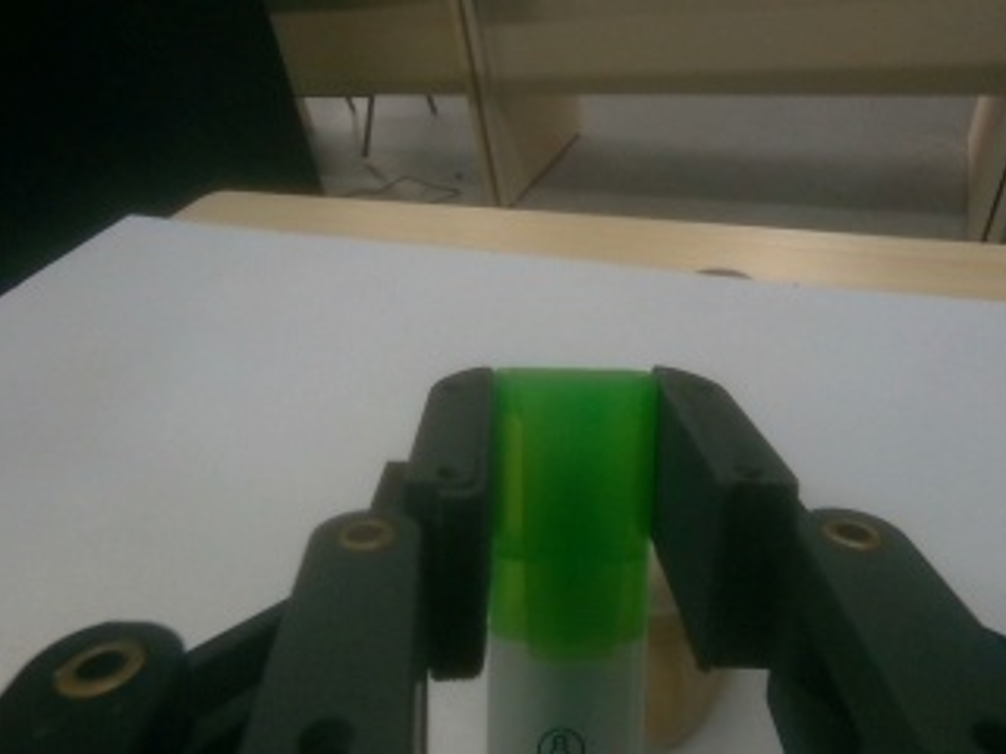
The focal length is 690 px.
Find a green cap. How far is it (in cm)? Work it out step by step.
Position in the image: (573, 416)
Edges: (570, 658), (576, 372)
Size in pixels = √((576 − 570)² + (658 − 372)²) = 286 px
Real size ≈ 3.9 cm
Distance from the camera = focal length × real size / size in pixels = 690 × 3.9 / 286 = 9.4 cm
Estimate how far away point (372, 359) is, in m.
0.417
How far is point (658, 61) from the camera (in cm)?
153.7
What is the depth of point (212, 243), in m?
0.572
